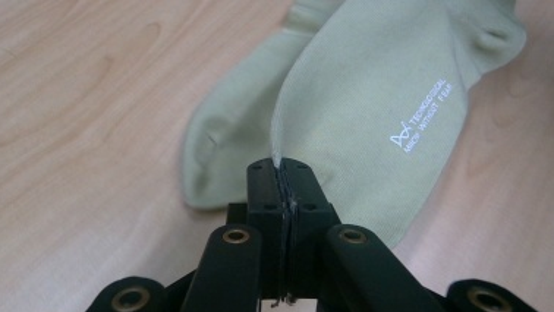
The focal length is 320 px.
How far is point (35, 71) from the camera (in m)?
0.20
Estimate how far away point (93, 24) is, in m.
0.22
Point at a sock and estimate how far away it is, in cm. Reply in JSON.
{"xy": [370, 112], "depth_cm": 12.8}
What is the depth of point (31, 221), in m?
0.16
